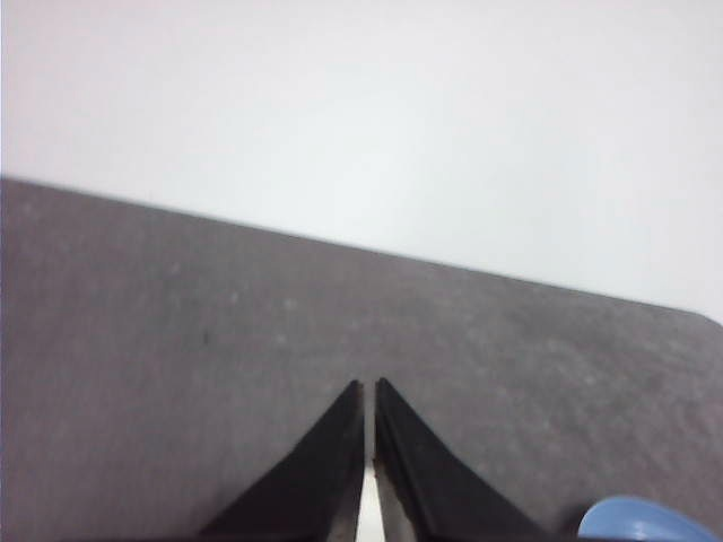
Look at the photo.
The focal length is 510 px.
The lateral shift required before the jaws line up with the blue plate at pixel <628, 518> is 22.9 cm to the right.
Counting only the direction the gripper points, the blue plate at pixel <628, 518> is ahead of the jaw tips by 24.7 cm.
